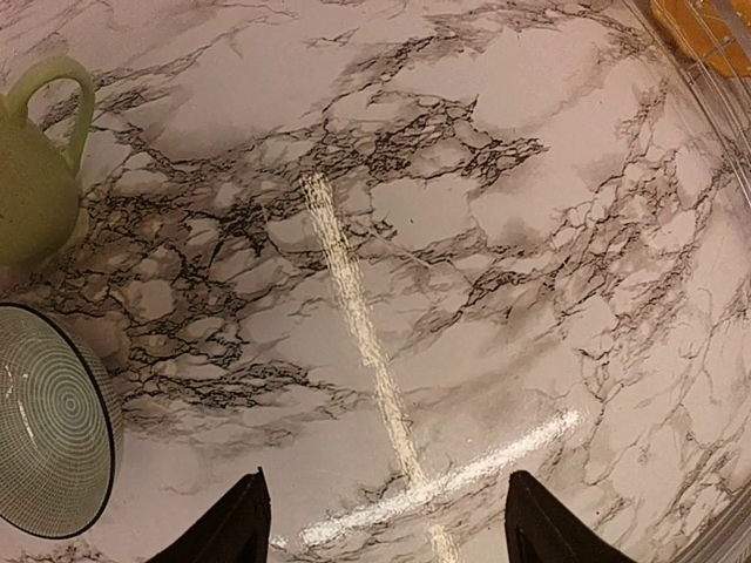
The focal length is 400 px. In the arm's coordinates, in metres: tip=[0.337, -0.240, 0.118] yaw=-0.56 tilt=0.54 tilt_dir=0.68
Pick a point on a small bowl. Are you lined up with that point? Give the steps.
Small bowl: at (61, 415)
Spot straight below the gripper: (347, 407)
Offset right in the image: about -0.114 m
Offset up in the image: about 0.011 m, after correcting for the viewing angle (in raw pixels, the point is below the landing spot)
Image right, in the arm's axes = (cos(yaw), sin(yaw)) = (cos(-0.56), sin(-0.56)) = (0.847, -0.531)
Image up, in the arm's axes = (-sin(yaw), cos(yaw)) = (0.531, 0.847)
Move = offset right * image right + offset up * image up = -0.114 * (0.847, -0.531) + 0.011 * (0.531, 0.847) = (-0.091, 0.070) m
Target = tip + move = (0.337, -0.240) + (-0.091, 0.070) = (0.246, -0.170) m
Length of the move = sqrt((-0.091)^2 + 0.070^2) = 0.115 m
Lined up (within 0.02 m)? 0.115 >= 0.02, so no
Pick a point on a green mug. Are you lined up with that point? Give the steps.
Green mug: at (48, 192)
Spot straight below the gripper: (347, 407)
Offset right in the image: about -0.152 m
Offset up in the image: about 0.108 m
Image right, in the arm's axes = (cos(yaw), sin(yaw)) = (cos(-0.56), sin(-0.56)) = (0.847, -0.531)
Image up, in the arm's axes = (-sin(yaw), cos(yaw)) = (0.531, 0.847)
Move = offset right * image right + offset up * image up = -0.152 * (0.847, -0.531) + 0.108 * (0.531, 0.847) = (-0.071, 0.172) m
Target = tip + move = (0.337, -0.240) + (-0.071, 0.172) = (0.266, -0.068) m
Length of the move = sqrt((-0.071)^2 + 0.172^2) = 0.186 m
Lined up (within 0.02 m)? 0.186 >= 0.02, so no
